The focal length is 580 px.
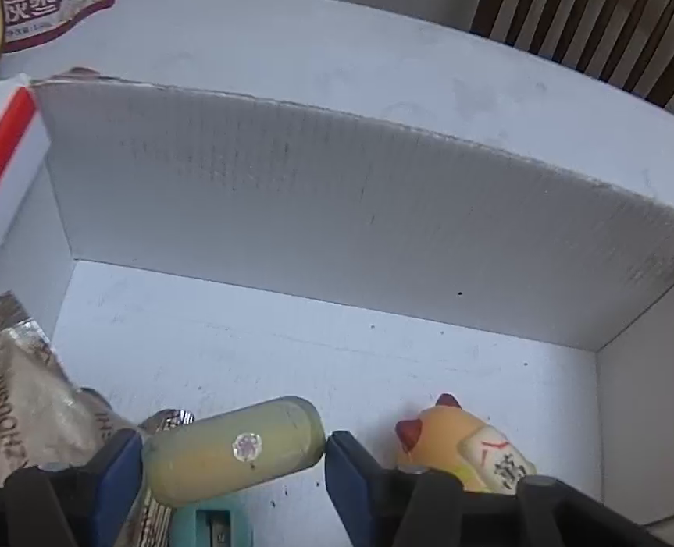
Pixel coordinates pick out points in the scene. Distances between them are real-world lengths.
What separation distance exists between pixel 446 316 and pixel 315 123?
0.417 ft

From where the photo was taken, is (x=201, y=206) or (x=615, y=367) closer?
(x=201, y=206)

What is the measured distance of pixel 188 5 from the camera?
1.292ft

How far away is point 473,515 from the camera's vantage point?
90 mm

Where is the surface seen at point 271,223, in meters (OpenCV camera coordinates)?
(-0.026, -0.020, 0.236)

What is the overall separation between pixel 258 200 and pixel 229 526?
0.12m

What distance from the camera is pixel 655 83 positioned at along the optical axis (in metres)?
0.99

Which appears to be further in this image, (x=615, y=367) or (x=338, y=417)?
(x=615, y=367)

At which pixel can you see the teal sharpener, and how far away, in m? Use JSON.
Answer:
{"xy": [212, 541], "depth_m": 0.194}

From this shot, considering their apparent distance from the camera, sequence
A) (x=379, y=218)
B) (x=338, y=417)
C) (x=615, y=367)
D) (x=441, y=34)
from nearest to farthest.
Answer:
(x=379, y=218), (x=338, y=417), (x=615, y=367), (x=441, y=34)

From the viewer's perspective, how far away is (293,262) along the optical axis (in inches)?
10.07

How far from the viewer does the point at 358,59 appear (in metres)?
0.39

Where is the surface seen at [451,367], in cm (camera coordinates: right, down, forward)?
(5.5, 4.4, 27.4)

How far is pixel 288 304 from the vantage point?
10.75 inches

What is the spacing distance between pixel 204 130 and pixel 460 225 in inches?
4.11

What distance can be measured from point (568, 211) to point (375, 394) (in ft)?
0.38

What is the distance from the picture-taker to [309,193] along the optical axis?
220mm

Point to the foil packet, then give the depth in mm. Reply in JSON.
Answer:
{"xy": [24, 408], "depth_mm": 164}

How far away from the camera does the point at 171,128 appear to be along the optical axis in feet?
0.65

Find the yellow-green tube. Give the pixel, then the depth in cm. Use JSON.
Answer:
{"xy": [235, 451], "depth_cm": 13.7}

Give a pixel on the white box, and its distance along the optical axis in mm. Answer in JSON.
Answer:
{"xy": [351, 182], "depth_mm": 214}
